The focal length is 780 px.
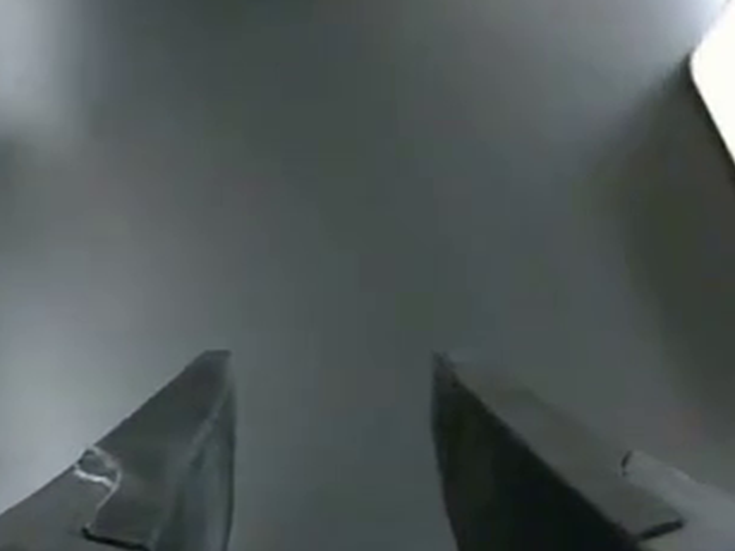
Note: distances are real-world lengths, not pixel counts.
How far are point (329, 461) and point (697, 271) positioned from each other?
163 mm

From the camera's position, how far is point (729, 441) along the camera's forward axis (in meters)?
0.295

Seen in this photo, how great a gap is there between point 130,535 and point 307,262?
9.11 inches

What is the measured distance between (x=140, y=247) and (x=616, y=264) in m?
0.181

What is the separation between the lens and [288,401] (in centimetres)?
27.0

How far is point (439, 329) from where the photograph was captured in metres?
0.289

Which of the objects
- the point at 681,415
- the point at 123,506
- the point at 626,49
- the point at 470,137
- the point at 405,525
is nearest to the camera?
the point at 123,506

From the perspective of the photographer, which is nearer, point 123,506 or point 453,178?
point 123,506

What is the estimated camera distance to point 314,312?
0.283 m

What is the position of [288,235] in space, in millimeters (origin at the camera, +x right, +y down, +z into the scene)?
(-30, -15, 291)

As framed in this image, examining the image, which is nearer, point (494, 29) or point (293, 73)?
point (293, 73)

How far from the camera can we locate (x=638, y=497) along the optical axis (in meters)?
0.070

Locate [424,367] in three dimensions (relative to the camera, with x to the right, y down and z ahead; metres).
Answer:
(0.019, 0.033, 0.283)

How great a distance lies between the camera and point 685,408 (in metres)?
0.296

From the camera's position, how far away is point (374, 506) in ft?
0.862

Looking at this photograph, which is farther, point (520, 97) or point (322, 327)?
point (520, 97)

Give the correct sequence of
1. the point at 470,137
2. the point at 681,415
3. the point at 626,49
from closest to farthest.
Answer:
the point at 681,415 < the point at 470,137 < the point at 626,49

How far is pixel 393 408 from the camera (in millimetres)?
276

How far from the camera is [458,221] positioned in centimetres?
30.7

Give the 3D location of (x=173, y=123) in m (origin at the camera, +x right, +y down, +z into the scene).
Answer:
(-0.077, -0.060, 0.299)

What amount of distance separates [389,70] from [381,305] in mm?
103

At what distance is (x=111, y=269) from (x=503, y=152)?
0.530 feet
